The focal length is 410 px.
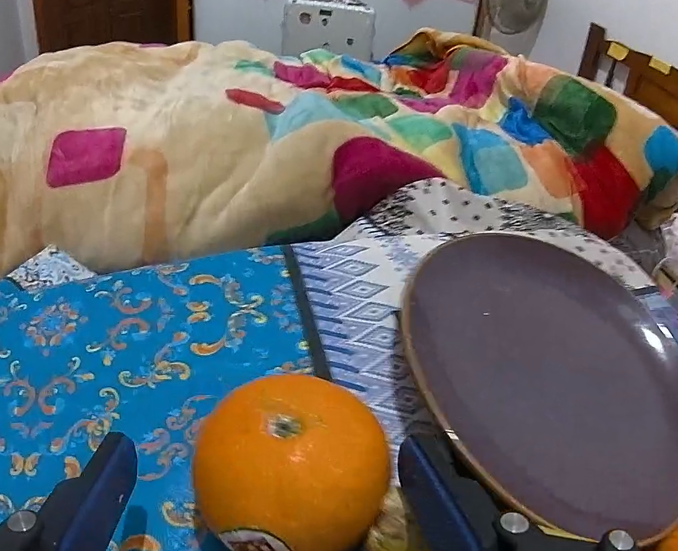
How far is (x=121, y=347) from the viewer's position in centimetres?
16.9

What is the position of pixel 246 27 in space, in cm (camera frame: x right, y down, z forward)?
(-37.3, -118.4, 164.8)

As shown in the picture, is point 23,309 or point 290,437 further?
point 23,309

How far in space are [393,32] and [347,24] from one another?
514mm

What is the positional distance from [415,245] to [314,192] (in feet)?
0.519

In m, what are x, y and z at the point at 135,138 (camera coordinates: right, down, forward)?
(-0.214, -0.158, 0.394)

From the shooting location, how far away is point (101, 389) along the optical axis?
0.150m

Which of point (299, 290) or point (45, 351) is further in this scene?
point (299, 290)

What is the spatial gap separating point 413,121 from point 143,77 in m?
0.422

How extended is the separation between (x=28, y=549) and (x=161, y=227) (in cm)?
34.7

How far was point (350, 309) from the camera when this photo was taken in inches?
8.27

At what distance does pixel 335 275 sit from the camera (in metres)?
0.228

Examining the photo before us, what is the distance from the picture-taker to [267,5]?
1.602 m

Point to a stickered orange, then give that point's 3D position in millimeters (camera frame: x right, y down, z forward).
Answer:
[291, 471], at (-11, 49, 93)

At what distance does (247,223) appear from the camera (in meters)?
0.376

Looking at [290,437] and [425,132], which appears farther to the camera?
[425,132]

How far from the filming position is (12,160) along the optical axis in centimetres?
37.0

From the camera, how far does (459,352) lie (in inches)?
7.06
